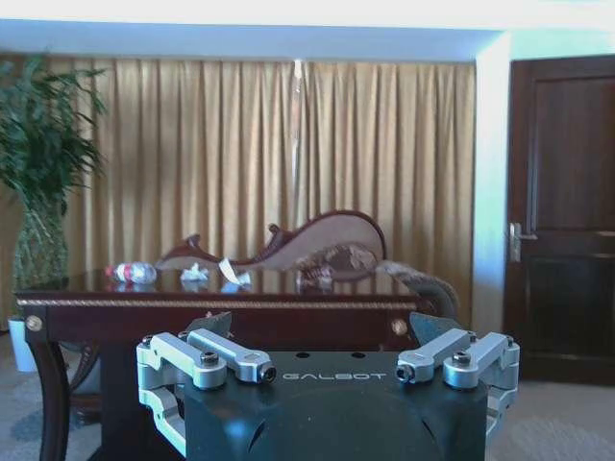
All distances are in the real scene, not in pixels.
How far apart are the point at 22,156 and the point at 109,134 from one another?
0.889 meters

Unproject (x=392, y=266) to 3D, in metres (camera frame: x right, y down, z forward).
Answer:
(0.558, 0.211, 2.353)

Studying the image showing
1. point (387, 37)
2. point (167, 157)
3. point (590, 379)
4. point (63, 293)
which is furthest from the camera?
point (167, 157)

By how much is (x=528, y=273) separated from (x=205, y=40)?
268.1 cm

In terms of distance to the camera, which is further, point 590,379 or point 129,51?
point 129,51

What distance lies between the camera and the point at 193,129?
320.4cm

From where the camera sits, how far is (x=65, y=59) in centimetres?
312.4

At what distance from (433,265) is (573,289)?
3.685 ft

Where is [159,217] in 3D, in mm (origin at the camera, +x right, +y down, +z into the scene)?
(-1241, -131, 3232)

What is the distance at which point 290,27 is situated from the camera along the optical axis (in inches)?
96.34

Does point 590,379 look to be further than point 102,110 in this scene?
No

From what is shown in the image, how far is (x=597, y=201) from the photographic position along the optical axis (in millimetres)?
2252

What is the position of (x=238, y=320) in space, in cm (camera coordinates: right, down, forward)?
(-18.9, 25.8, 110.5)

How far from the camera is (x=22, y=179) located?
2.436 metres

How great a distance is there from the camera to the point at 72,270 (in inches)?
124.11

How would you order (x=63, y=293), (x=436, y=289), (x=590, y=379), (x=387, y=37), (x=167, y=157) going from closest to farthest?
(x=63, y=293)
(x=436, y=289)
(x=590, y=379)
(x=387, y=37)
(x=167, y=157)

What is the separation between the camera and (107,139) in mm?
3180

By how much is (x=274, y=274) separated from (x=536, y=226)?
182.1 cm

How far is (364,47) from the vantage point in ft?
9.105

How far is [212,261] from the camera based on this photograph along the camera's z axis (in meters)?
2.661

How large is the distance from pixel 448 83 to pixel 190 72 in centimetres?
222.6

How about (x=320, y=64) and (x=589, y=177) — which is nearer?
(x=589, y=177)

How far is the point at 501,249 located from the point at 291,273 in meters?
1.720
